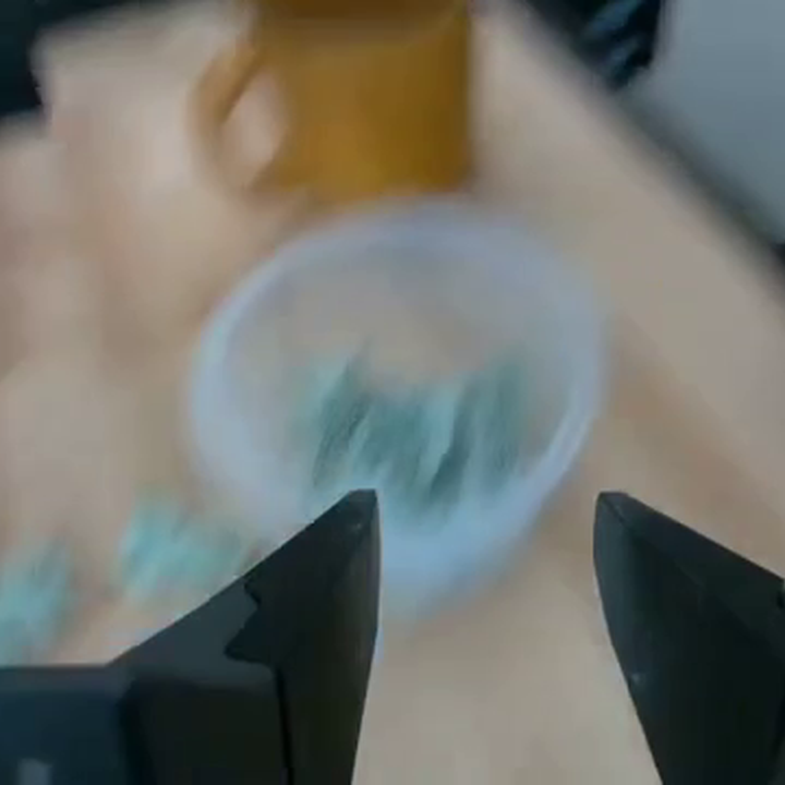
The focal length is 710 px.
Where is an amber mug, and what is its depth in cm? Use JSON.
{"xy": [363, 62], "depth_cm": 27.0}
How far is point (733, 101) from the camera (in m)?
1.562
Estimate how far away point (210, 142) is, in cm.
29.2
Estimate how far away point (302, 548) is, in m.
0.084
